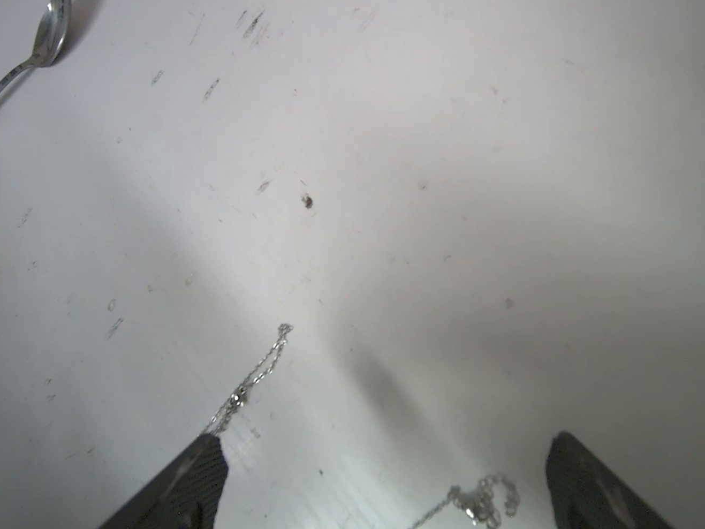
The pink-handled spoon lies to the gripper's left.
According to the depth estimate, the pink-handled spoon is 8.7 inches from the camera.
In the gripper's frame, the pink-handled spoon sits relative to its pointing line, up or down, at 3.7 inches up.
